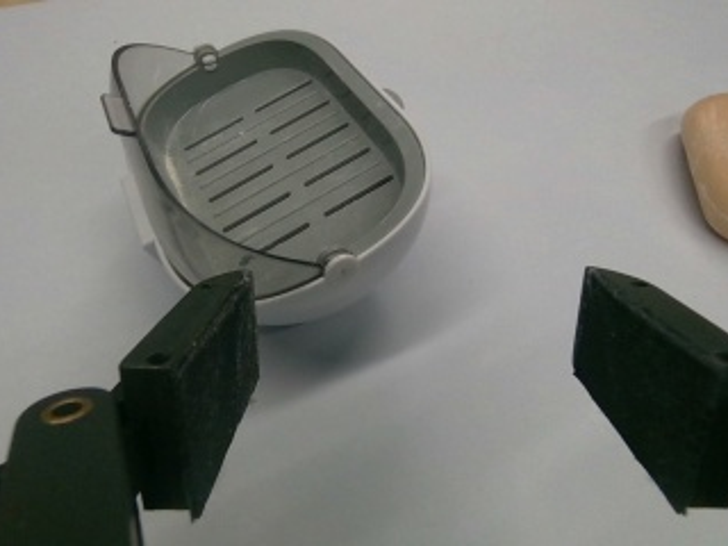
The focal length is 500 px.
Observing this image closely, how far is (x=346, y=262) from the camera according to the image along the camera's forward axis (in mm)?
131

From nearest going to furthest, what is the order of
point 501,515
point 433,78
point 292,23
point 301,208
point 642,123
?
1. point 501,515
2. point 301,208
3. point 642,123
4. point 433,78
5. point 292,23

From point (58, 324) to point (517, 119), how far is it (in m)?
0.22

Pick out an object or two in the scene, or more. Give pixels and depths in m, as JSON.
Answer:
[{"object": "soap dish", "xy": [276, 180], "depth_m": 0.173}]

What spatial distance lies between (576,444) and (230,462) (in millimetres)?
105

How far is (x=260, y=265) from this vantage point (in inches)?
5.71

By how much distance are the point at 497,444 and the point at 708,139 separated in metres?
0.16

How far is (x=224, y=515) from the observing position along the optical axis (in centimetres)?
13.8

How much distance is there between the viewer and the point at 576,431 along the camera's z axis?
15.2cm

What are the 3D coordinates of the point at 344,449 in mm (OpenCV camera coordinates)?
(-6, 53, 149)

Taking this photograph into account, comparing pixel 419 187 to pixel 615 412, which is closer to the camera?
pixel 615 412

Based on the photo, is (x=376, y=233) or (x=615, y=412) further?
(x=376, y=233)

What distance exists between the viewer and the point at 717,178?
19.5cm

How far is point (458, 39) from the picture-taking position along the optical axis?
0.30m

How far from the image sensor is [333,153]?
0.574ft

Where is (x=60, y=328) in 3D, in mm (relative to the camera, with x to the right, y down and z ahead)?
(-108, 20, 176)

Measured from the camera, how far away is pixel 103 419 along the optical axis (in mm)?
63

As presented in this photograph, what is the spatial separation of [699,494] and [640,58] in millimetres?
292
